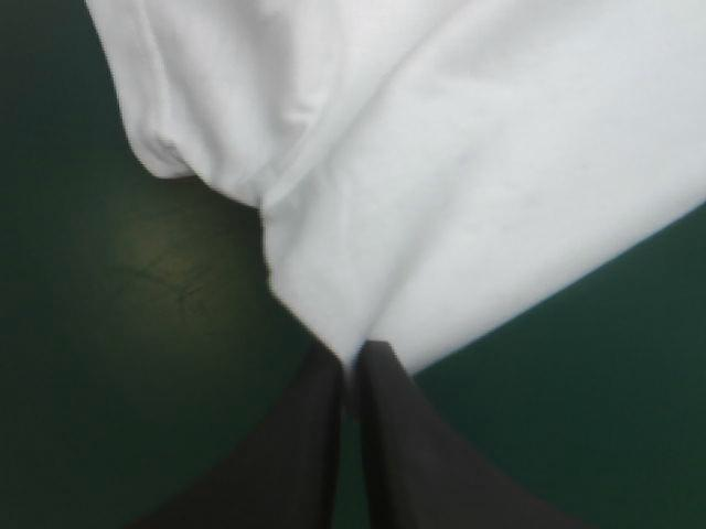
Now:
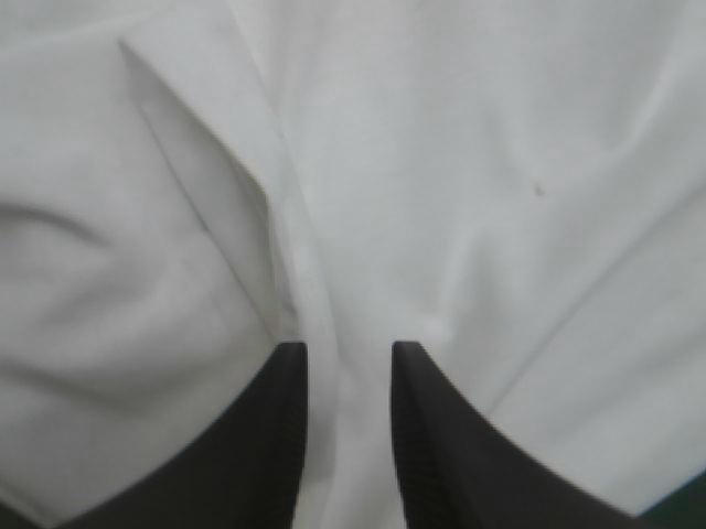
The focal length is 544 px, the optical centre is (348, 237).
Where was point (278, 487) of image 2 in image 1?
on the gripper
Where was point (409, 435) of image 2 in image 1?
on the gripper
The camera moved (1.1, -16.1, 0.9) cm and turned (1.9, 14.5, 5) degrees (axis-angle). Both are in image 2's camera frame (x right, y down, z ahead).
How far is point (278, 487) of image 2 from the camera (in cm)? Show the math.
In image 1: it moves with the camera, so can't triangulate
Depth: about 8.0 cm
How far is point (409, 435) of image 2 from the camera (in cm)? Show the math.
In image 1: it moves with the camera, so can't triangulate
Depth: about 9.6 cm
